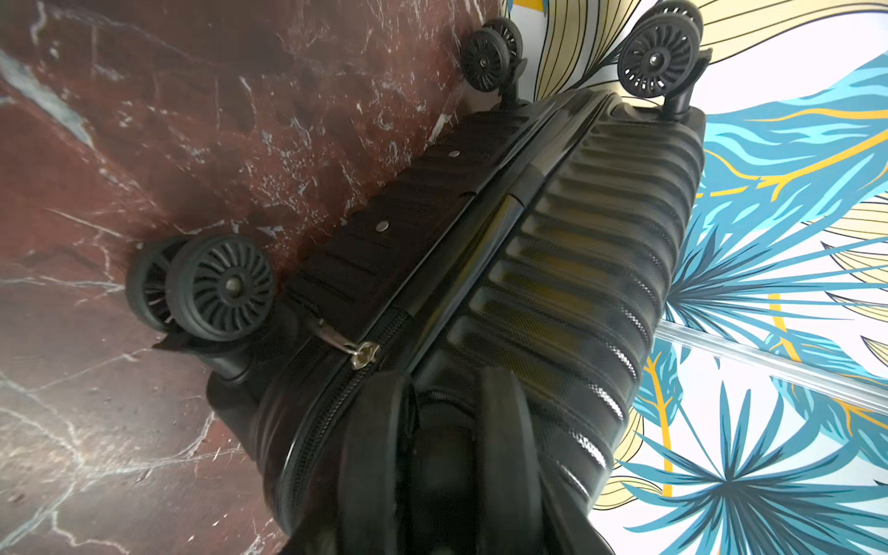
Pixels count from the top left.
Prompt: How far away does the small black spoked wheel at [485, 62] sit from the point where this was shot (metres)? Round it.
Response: 0.30 metres

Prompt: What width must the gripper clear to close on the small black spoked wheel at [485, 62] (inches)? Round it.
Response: 2 inches

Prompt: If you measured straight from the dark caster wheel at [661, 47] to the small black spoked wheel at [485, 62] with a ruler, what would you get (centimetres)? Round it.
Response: 14 centimetres

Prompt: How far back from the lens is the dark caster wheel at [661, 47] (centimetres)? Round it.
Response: 23 centimetres

